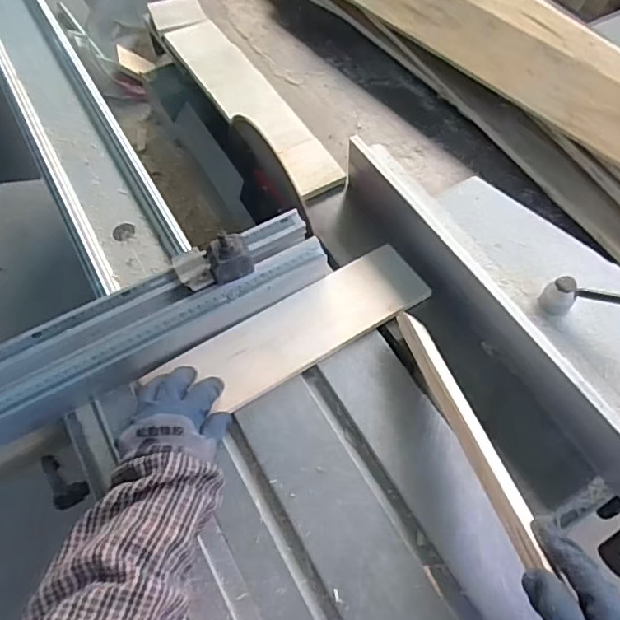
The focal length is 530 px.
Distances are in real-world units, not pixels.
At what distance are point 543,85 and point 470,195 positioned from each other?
0.647 feet

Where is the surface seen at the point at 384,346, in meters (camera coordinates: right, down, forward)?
(0.087, 0.042, 0.624)

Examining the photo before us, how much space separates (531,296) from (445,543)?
0.911 feet

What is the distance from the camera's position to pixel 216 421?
1.789 feet

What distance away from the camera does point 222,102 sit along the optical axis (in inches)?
33.28

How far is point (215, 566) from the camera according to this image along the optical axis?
507mm

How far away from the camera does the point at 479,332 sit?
62.5cm

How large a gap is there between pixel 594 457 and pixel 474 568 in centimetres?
16.6

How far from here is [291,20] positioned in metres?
0.989

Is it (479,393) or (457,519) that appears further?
(479,393)

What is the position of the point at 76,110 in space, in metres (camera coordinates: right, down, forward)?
(-0.445, -0.379, 1.022)

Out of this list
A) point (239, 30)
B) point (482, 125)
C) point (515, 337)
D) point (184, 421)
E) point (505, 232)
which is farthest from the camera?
point (239, 30)

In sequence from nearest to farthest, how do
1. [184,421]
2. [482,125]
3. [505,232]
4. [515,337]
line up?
[184,421], [515,337], [505,232], [482,125]

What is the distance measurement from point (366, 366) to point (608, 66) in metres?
0.531

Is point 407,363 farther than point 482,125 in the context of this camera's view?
No

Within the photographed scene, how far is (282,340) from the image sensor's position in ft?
2.025

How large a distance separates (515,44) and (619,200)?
0.893 ft

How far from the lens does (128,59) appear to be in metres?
1.123

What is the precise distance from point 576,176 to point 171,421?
1.944 ft

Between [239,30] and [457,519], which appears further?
[239,30]

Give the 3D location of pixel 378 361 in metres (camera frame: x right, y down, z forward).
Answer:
(0.079, 0.060, 0.615)

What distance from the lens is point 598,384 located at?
0.527 m

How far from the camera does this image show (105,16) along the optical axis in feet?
4.104
